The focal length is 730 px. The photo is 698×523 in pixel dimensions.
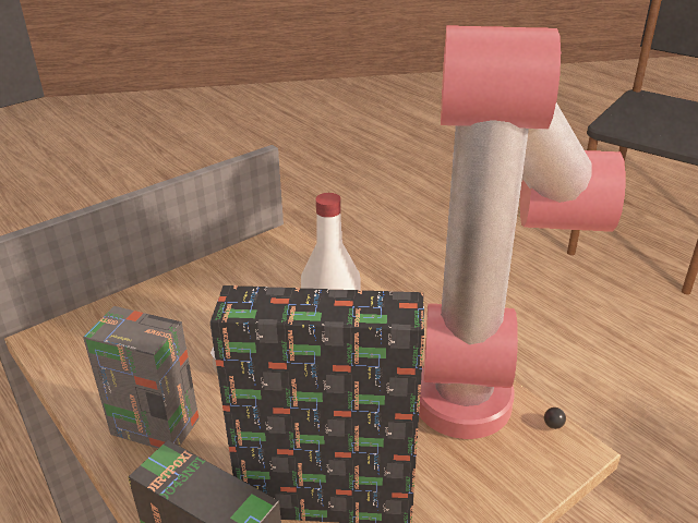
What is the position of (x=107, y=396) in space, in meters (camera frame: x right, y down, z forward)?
(-0.303, 0.169, 0.914)

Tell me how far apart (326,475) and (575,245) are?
1.86 meters

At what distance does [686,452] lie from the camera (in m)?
1.78

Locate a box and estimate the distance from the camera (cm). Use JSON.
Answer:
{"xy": [323, 398], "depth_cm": 73.3}

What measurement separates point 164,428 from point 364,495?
0.27 m

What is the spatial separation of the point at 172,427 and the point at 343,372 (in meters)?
0.31

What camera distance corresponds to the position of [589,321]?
218.9cm

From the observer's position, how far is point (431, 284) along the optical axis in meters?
2.35

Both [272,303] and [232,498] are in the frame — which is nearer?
[272,303]

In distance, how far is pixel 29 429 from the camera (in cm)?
127.5

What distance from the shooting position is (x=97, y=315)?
3.831 feet

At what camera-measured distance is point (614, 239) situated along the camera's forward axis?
2.56 meters

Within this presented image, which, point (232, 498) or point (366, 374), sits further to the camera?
point (232, 498)

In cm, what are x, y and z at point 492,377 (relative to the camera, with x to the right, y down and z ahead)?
(17.7, 14.4, 90.2)

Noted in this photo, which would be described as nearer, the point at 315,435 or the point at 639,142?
the point at 315,435

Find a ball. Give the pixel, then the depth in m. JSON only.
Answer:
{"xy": [554, 417], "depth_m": 0.946}

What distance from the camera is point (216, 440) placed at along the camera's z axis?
0.95 metres

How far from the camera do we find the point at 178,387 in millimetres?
909

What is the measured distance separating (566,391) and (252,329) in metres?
1.46
